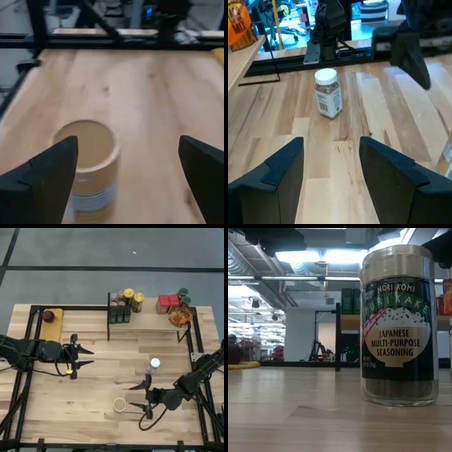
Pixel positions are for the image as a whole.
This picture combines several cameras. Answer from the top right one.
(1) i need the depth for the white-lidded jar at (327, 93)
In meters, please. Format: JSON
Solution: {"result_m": 0.412}
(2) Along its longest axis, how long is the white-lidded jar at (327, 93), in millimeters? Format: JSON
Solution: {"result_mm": 113}
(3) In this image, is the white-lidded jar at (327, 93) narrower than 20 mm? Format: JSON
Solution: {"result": false}
